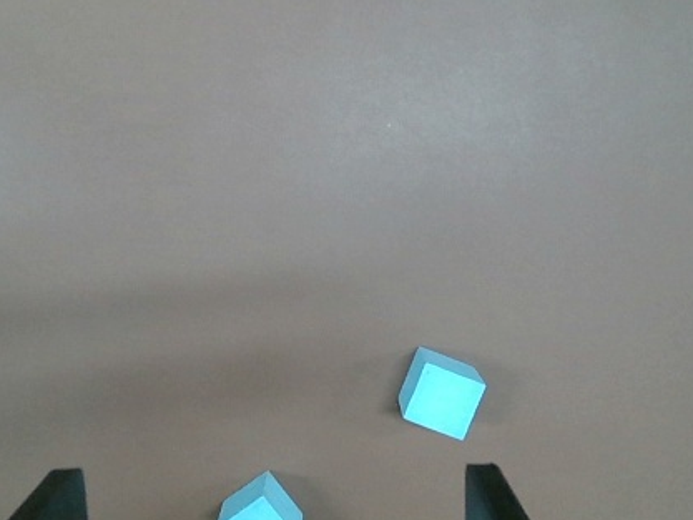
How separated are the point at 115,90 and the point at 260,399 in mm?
344

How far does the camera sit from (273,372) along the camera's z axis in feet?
2.17

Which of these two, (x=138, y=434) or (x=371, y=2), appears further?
(x=138, y=434)

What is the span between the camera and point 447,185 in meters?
0.64

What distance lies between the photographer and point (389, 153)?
2.080 feet

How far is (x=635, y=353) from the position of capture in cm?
66.3

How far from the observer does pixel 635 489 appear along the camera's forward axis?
68.1 cm

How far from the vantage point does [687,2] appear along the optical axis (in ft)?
2.03

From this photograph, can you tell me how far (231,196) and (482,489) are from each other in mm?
530

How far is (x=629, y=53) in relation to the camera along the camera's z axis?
625 millimetres

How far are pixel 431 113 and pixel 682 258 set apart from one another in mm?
289

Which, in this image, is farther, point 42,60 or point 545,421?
point 545,421

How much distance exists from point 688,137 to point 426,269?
28.7 centimetres

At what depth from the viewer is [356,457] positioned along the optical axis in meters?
0.67

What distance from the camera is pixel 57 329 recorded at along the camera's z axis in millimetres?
652

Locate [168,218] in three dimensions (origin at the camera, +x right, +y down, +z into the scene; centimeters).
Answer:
(-17.9, -4.2, 63.9)

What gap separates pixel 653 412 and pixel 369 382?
292 mm

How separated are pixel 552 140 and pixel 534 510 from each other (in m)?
0.38

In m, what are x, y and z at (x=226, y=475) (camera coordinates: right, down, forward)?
(-0.126, 0.226, 0.673)

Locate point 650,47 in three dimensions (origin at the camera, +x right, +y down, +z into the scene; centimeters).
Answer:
(29.4, -20.6, 62.5)

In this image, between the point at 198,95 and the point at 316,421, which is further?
the point at 316,421
